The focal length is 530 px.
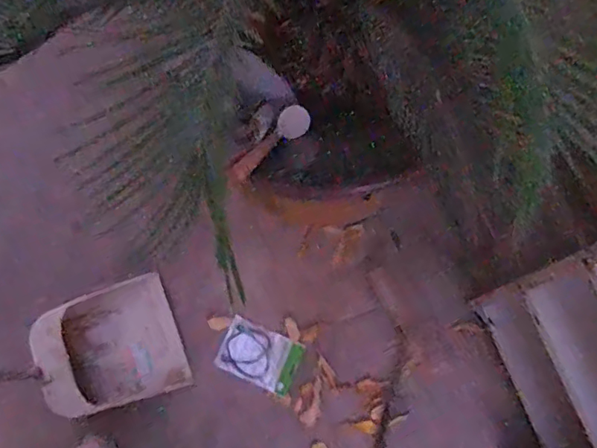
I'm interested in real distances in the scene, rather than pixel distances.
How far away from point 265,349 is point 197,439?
21.5 cm

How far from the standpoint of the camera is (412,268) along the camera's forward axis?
3.567ft

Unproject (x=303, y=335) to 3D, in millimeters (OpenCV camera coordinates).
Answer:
(10, 228, 1081)

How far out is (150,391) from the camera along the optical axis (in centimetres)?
102.9

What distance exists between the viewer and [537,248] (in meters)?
1.00

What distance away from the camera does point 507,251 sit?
3.357ft

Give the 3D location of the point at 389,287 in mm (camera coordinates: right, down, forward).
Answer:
(190, 133, 1104)

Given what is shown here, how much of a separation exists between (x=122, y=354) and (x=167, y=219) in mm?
280

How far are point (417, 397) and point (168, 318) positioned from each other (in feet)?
1.69

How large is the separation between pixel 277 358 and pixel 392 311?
25.6cm

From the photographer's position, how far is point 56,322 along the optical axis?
0.97m

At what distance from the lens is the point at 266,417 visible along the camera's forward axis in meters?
1.05

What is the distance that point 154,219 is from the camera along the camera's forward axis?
1.03 meters

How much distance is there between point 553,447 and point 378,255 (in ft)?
1.52

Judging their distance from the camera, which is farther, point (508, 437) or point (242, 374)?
point (242, 374)

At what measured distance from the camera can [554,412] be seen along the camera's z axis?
0.93 m

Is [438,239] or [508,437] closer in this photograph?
[508,437]

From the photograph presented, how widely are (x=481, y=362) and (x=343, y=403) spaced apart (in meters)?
0.28

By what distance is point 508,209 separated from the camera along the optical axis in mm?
1025

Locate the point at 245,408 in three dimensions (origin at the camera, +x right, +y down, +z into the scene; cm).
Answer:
(-10.6, 36.7, 105.2)
